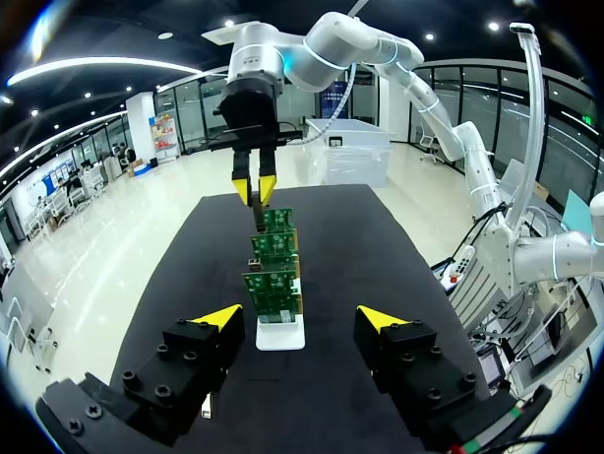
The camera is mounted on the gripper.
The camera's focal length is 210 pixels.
Is point x=462, y=246 further away from the camera than point x=374, y=145?
no
Find the real distance, not the image one, between point x=221, y=306 and point x=369, y=249. (Unit: millimetres) Leave out the unit.
364
I'd like the distance from the camera to point x=369, y=249. (Unit: millimetres) Leave out the unit.
493
What distance is point x=423, y=263 from the camera at? (Unit: millimetres) Leave out the unit.
435
Estimate depth: point x=140, y=224. (Unit: millimetres) Leave out the unit.
2238
Tell me the distance from the viewpoint to point x=134, y=180. (Unit: millimetres) Leave out the unit.
4145
What is the direct line distance between point x=134, y=180 and point x=423, y=263? (Unit: millimetres) Leave out the unit.
6245
